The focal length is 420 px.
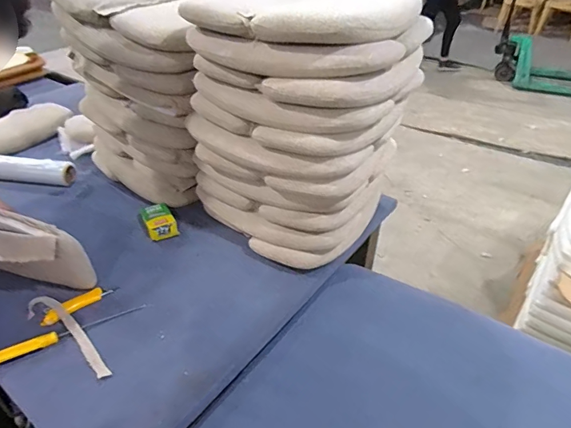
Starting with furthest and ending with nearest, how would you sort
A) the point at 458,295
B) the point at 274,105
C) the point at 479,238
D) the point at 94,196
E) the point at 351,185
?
the point at 479,238
the point at 458,295
the point at 94,196
the point at 351,185
the point at 274,105

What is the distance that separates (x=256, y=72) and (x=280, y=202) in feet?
1.015

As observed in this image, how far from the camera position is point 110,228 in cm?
121.4

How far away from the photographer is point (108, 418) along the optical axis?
764 millimetres

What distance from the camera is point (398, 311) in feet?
3.449

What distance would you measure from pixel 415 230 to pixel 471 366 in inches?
64.14

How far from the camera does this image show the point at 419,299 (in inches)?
42.34

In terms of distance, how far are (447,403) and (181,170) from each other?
892 mm

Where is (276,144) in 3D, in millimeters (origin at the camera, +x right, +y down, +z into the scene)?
(-18, -148, 892)

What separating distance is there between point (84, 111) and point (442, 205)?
7.305ft

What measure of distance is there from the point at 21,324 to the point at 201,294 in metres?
0.402

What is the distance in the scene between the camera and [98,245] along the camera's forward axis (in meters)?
1.136

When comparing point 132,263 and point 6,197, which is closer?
point 132,263

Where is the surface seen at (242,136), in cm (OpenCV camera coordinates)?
(-9.8, -17.4, 93.8)

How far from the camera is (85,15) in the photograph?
0.999 meters

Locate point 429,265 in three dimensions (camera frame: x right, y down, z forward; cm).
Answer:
(77.5, 27.5, 227.1)

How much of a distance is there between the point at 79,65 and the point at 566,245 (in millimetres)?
1490

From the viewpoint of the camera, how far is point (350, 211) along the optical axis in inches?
41.34

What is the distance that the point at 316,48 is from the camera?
77.8cm

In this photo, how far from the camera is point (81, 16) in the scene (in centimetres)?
100.0

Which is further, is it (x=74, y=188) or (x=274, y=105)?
(x=74, y=188)

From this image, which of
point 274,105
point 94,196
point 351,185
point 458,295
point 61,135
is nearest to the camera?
point 274,105

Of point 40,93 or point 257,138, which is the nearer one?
point 257,138
